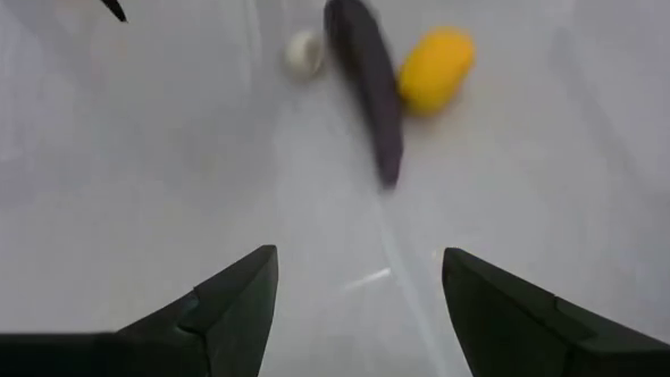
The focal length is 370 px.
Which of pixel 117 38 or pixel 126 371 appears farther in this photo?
pixel 117 38

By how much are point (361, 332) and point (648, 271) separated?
188 mm

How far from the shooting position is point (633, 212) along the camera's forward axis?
25.3 centimetres

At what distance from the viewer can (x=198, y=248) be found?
0.24 m

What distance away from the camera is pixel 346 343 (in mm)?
220

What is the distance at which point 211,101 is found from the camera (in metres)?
0.30

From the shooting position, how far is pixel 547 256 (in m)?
0.24

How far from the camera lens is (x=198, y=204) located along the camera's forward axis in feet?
0.85

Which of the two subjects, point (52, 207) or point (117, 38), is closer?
point (52, 207)

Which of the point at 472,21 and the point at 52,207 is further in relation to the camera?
the point at 472,21

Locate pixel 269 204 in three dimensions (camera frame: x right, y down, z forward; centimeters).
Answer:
(-4.6, 1.2, 25.8)

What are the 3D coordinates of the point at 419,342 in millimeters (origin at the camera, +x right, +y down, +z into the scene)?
(51, 93, 220)

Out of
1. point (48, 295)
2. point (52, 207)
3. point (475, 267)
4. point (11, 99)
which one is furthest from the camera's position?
point (11, 99)

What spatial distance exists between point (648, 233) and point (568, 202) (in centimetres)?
5.3

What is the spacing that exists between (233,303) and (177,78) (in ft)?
0.94

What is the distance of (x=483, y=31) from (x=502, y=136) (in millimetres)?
108

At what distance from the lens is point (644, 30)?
32.1cm

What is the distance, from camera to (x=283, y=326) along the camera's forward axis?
0.735 feet

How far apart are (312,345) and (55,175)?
0.749 feet

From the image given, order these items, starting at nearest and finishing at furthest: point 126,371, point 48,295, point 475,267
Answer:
point 126,371 < point 475,267 < point 48,295

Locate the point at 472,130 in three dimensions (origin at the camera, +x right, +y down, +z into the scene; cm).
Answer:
(10.5, -4.4, 28.2)

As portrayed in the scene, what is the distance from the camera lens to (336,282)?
235mm

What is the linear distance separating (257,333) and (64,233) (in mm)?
240
